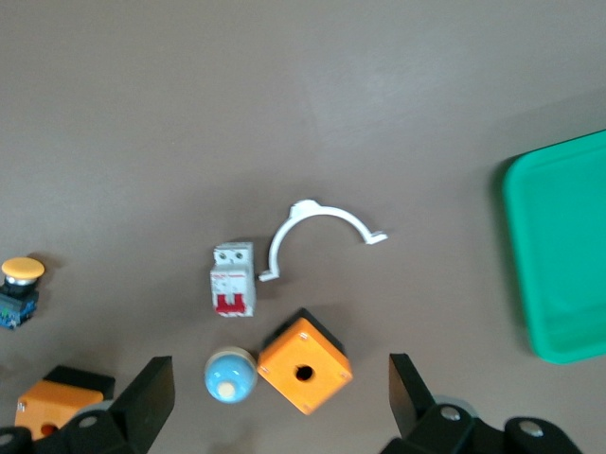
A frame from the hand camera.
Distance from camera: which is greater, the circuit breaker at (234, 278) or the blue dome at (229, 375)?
The blue dome

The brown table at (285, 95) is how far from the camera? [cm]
39.8cm

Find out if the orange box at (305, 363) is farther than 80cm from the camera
No

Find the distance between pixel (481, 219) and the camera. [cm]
43.2cm

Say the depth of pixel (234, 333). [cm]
45.8cm

